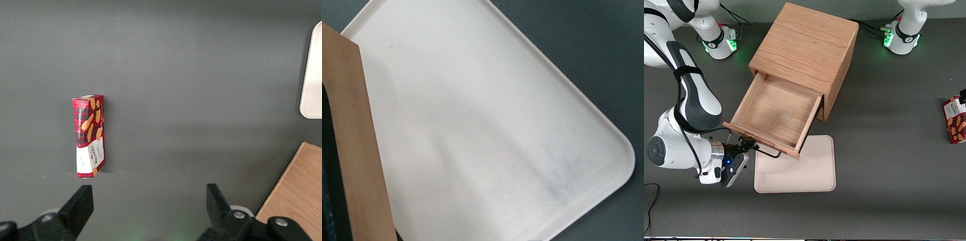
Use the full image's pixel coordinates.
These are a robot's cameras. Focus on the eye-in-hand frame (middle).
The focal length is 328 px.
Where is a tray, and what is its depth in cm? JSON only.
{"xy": [495, 161], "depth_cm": 38.0}
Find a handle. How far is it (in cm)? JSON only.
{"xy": [329, 202], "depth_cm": 13.9}
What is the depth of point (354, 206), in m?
0.204
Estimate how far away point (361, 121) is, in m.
0.247
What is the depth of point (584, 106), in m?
0.351
